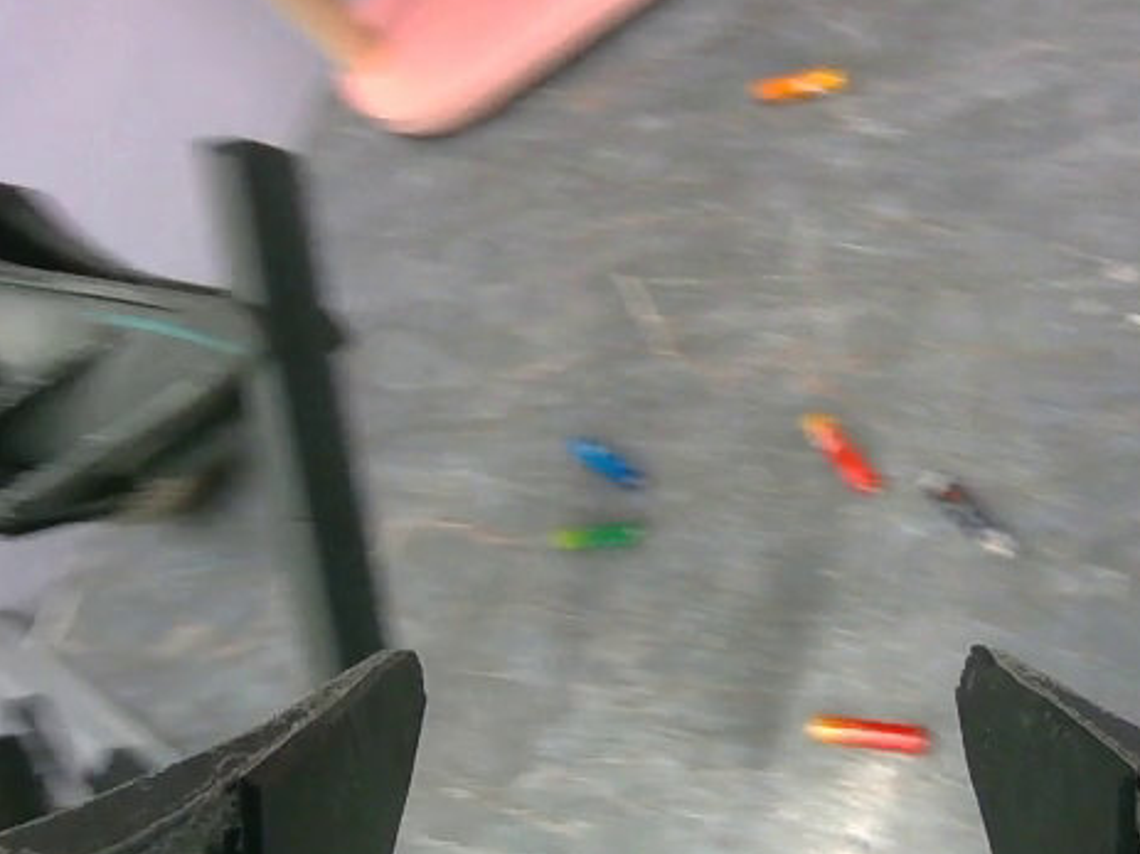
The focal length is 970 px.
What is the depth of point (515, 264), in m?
0.534
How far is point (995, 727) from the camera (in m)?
0.132
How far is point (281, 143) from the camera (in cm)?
68.1
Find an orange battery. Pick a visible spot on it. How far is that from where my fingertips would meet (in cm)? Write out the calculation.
Where the fingertips would meet: at (685, 671), depth ≈ 14.9 cm
Orange battery: at (833, 729), depth ≈ 36.6 cm
Ahead = object depth - fingertip depth = 36.6 - 14.9 = 21.7 cm
Right of the fingertips ≈ 5.3 cm
Down from the fingertips ≈ 4.9 cm
Straight-line distance = √(ahead² + right² + down²) = √(21.7² + 5.3² + 4.9²) = 22.9 cm
